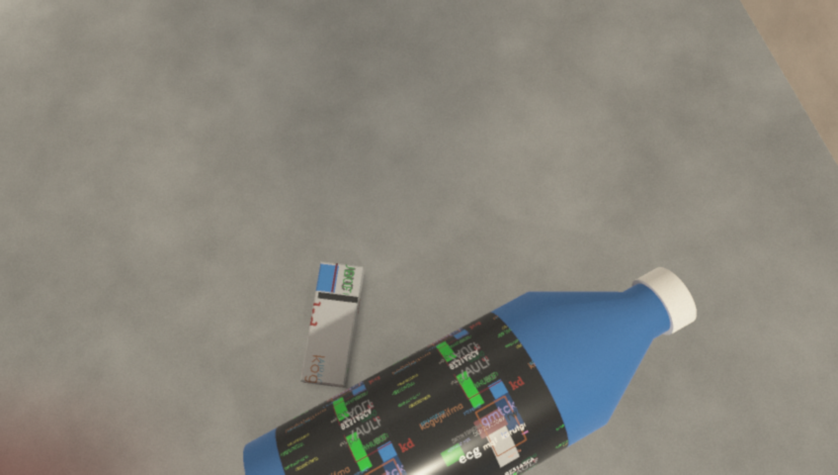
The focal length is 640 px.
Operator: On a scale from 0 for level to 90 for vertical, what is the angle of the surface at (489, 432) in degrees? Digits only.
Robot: 18
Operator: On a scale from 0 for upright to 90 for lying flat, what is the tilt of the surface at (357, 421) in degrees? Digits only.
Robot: 57
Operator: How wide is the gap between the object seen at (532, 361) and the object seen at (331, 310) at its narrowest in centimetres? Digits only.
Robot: 1
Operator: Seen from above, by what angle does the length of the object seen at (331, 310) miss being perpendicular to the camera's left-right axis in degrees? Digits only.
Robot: 5
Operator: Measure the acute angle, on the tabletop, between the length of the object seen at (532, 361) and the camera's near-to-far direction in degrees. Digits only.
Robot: 60
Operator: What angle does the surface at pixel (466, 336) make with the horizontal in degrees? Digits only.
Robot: 55
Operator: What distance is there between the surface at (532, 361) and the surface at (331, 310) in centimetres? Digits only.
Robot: 11
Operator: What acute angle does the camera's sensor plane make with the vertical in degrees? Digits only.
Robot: 73
